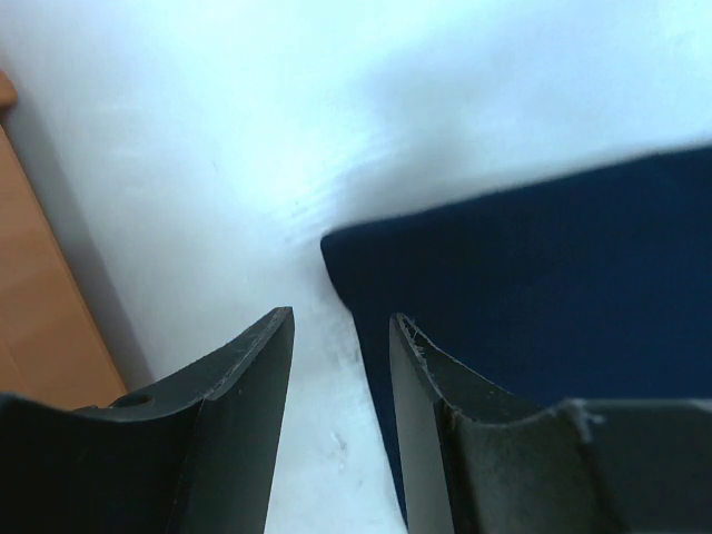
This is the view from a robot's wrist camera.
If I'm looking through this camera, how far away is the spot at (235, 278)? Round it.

7 in

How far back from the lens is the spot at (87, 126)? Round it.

7 in

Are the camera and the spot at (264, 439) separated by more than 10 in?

no

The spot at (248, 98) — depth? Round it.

6 in

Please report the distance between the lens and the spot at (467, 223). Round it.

7 in

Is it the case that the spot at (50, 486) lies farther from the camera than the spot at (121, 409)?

no

